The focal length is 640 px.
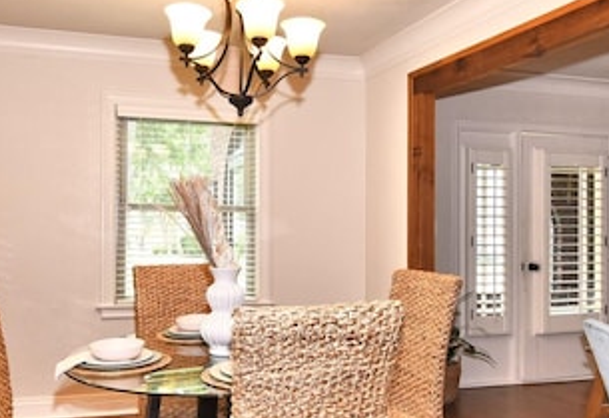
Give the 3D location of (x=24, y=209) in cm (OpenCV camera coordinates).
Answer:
(-185, 0, 412)

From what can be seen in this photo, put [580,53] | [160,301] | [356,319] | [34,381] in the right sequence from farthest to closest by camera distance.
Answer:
[580,53]
[34,381]
[160,301]
[356,319]

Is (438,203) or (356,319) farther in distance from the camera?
(438,203)

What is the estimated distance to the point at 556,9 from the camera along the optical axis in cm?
317

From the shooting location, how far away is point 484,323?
5363 mm

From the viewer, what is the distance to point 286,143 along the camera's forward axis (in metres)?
4.79

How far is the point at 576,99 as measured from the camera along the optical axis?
19.0 feet

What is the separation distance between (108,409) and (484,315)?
305 cm

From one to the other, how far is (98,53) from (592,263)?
4341 millimetres

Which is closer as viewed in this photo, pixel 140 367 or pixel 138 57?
pixel 140 367

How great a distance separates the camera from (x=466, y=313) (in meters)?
5.31

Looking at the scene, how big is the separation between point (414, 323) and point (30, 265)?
262 centimetres

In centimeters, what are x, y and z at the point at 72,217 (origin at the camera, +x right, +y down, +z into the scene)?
(-156, 6, 422)

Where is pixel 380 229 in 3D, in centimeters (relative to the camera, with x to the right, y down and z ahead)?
(53, 15, 472)

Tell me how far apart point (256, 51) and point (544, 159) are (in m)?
3.65

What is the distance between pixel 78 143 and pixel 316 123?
1723 mm

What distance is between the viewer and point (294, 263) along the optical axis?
4.78 meters

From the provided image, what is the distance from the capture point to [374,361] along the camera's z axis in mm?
1614

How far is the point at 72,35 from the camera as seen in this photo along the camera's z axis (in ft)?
13.9

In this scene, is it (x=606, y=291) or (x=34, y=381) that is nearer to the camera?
(x=34, y=381)

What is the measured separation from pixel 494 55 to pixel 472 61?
0.16 metres

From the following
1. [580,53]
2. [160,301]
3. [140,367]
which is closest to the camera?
[140,367]

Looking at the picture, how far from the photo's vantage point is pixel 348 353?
5.15ft
